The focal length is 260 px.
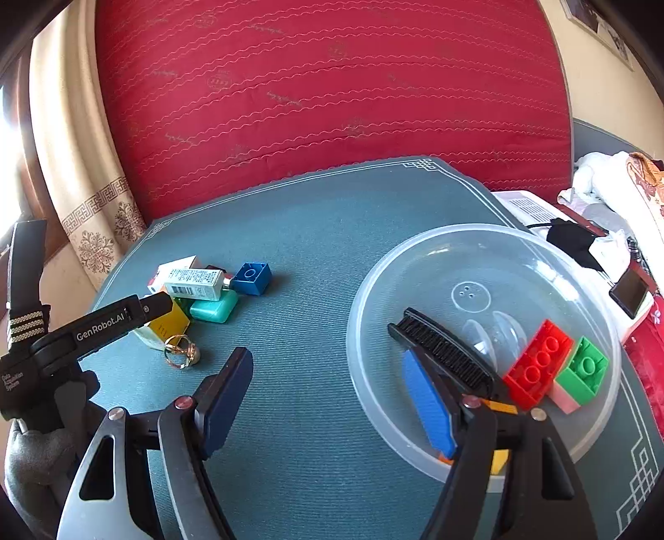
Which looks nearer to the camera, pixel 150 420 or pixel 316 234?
pixel 150 420

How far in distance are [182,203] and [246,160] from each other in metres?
0.233

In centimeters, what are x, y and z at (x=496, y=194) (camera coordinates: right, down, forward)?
(48.0, -25.3, 57.2)

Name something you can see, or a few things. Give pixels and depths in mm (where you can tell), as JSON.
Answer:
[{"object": "clear bowl", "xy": [374, 299]}, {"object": "cushion", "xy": [332, 92], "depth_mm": 507}, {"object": "red brick", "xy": [535, 366], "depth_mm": 119}]

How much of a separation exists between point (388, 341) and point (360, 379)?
5.7 cm

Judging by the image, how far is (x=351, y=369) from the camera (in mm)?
150

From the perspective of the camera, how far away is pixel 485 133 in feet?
1.816

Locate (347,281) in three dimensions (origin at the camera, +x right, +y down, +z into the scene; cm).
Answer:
(2.0, -0.2, 25.5)

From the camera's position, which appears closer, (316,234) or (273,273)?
(273,273)

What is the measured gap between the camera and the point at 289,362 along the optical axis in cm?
19.7

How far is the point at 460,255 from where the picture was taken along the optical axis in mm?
221

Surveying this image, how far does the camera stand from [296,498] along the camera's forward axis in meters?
0.116

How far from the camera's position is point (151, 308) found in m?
0.163

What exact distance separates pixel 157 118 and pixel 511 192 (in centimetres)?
105.0

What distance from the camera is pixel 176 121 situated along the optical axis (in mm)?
503

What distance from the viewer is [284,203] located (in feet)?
1.459

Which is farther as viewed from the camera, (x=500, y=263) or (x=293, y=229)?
(x=293, y=229)

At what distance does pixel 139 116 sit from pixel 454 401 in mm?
887
